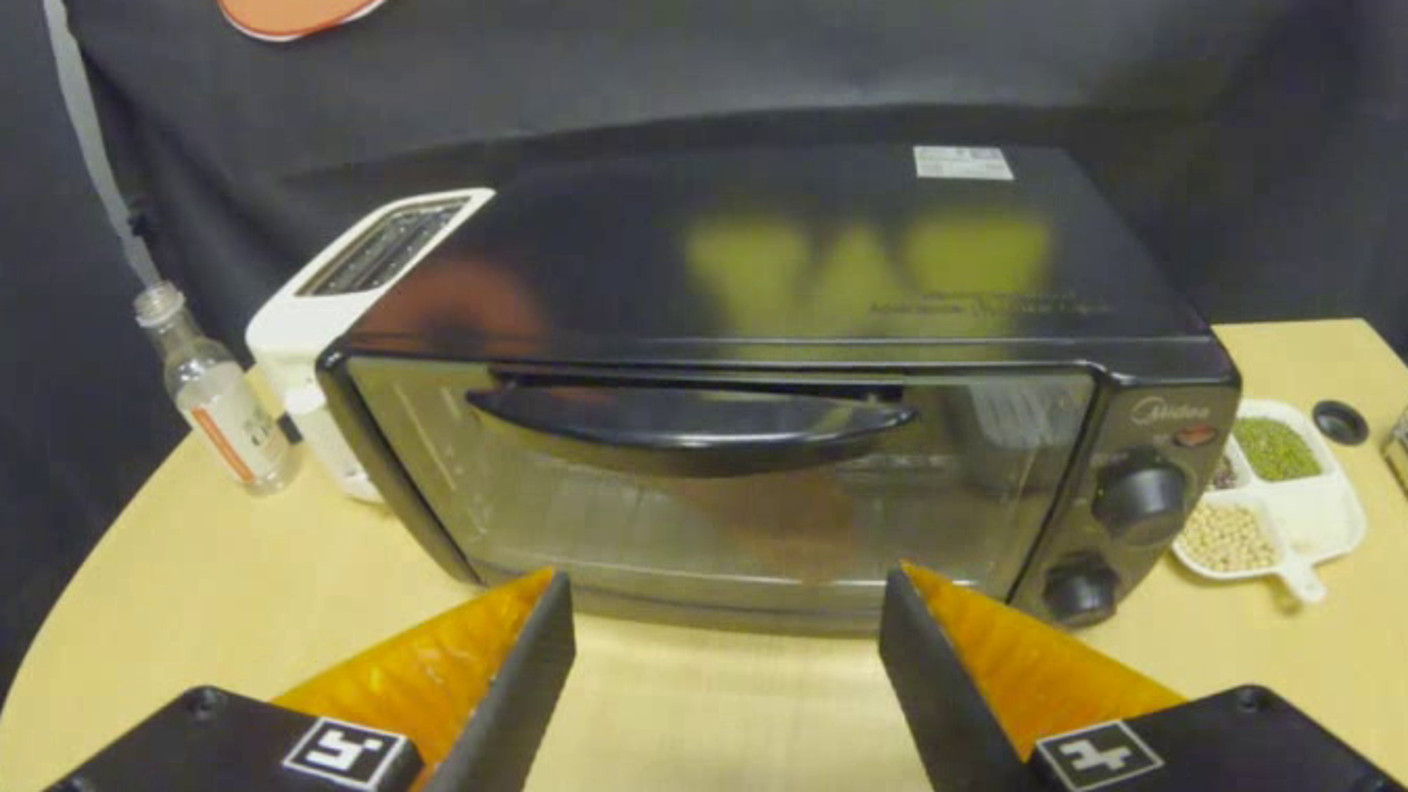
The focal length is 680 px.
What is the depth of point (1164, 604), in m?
0.28
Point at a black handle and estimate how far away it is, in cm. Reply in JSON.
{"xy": [640, 429], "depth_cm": 18.7}
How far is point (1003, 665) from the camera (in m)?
0.10
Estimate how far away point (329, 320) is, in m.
0.32
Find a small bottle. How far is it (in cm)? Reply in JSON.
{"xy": [203, 377], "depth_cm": 35.6}
